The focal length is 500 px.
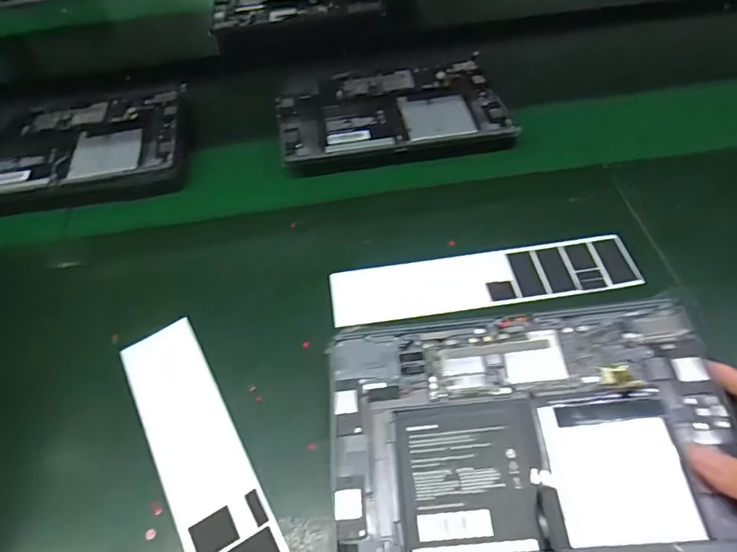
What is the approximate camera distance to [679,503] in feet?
0.97

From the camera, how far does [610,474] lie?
0.31m

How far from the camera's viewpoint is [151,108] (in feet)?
2.01

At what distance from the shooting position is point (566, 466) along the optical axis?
316 mm

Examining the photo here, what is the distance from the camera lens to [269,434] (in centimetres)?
37.7

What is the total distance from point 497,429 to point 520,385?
0.04 m

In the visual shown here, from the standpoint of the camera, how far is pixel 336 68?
0.65 metres

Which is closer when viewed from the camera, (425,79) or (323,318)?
(323,318)

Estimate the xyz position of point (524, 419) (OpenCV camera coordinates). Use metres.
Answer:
(0.104, 0.096, 0.336)

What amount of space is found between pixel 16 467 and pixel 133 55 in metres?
0.92

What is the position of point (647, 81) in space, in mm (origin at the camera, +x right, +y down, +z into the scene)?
(477, -332, 857)

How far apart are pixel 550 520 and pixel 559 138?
0.80 meters

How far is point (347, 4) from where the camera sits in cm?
75.2

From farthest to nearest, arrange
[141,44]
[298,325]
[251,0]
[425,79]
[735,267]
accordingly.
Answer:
[141,44]
[251,0]
[425,79]
[735,267]
[298,325]

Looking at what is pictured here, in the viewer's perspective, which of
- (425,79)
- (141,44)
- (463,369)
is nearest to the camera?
(463,369)

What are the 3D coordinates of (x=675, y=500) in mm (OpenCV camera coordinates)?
(182, 134, 298)

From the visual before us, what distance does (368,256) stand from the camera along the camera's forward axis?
47.6 centimetres

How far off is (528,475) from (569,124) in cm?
78.6

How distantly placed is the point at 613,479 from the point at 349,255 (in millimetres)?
276

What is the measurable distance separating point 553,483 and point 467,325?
0.12 m

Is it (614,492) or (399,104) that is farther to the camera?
(399,104)

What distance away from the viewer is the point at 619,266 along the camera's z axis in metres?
0.45

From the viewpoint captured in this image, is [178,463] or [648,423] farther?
[178,463]
